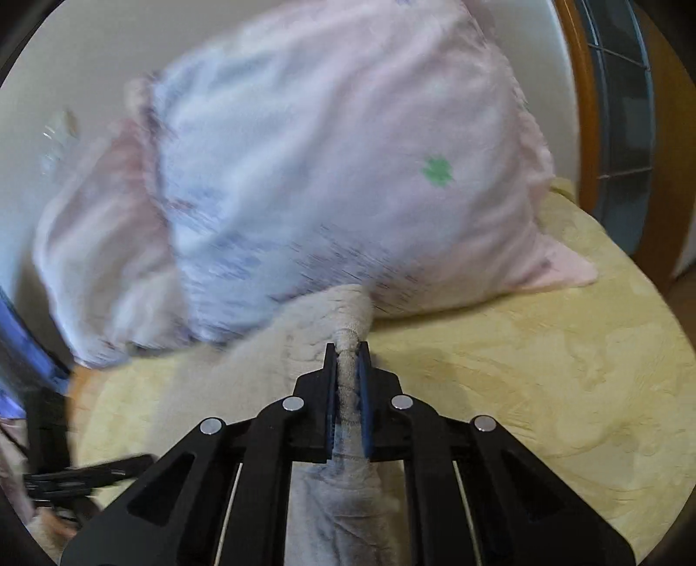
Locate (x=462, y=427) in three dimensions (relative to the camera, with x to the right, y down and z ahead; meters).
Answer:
(0.036, 0.046, 0.070)

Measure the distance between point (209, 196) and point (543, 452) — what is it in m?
0.34

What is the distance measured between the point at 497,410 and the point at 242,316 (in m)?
0.24

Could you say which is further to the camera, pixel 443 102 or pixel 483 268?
pixel 483 268

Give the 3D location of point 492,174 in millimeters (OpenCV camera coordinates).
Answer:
(112, -83, 173)

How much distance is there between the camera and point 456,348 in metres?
0.21

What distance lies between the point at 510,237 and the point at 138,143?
43.5 centimetres

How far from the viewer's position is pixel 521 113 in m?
0.18

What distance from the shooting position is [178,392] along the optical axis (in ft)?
0.88

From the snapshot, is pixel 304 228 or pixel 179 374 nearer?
pixel 304 228

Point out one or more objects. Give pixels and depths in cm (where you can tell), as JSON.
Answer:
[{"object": "bedspread", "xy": [543, 370], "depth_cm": 16.1}, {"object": "pillow", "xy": [348, 173], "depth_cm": 18.1}, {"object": "sweater", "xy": [348, 361]}]

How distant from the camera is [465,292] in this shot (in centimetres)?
21.4

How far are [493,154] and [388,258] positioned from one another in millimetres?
120

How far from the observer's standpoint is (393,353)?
0.23m

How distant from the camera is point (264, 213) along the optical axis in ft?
0.67

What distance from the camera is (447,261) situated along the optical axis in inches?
7.69

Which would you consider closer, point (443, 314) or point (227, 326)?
point (443, 314)

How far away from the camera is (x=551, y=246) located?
0.748 ft
